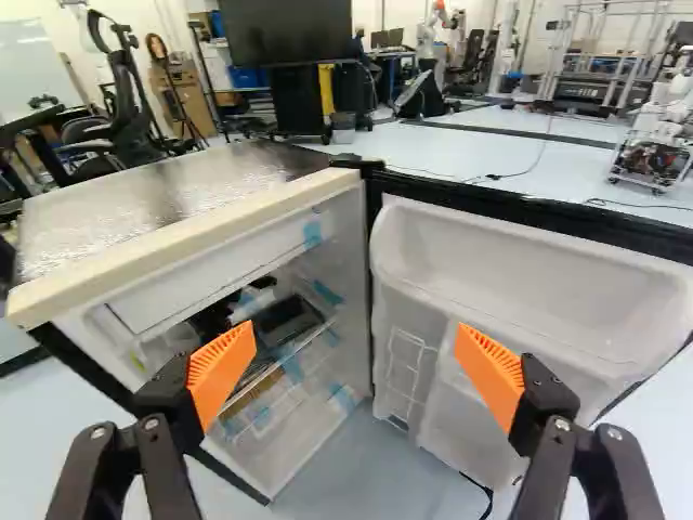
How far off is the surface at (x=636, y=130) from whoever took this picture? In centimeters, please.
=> 210 centimetres
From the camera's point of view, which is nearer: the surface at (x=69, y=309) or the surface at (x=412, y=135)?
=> The surface at (x=69, y=309)
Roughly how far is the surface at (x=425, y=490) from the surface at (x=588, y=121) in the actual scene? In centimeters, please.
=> 575 centimetres
